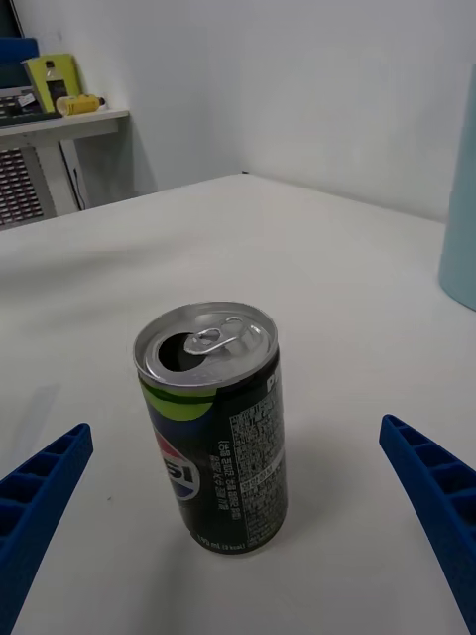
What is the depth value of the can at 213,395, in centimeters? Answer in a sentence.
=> The can at 213,395 is at a depth of 12.2 centimeters.
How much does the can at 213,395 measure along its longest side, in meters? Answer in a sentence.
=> Tip to tip, the can at 213,395 measures about 0.111 meters.
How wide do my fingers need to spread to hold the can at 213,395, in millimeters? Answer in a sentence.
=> For the can at 213,395, the width is 49 millimeters.
